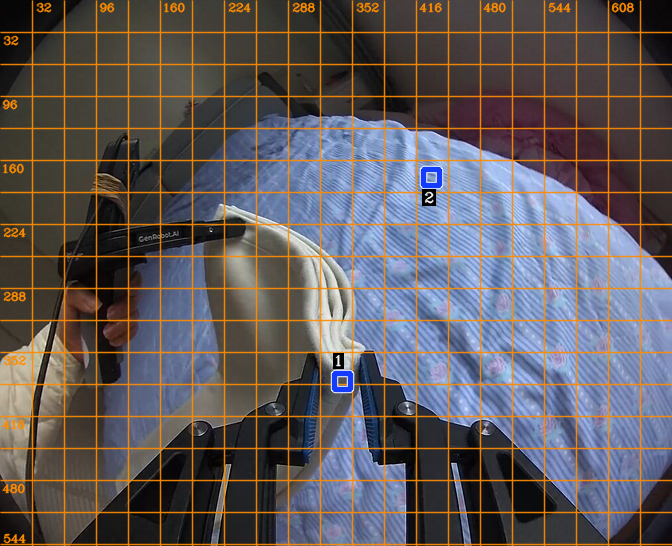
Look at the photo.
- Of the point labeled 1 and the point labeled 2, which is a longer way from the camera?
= point labeled 2
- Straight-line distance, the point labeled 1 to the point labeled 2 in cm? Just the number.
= 38.3
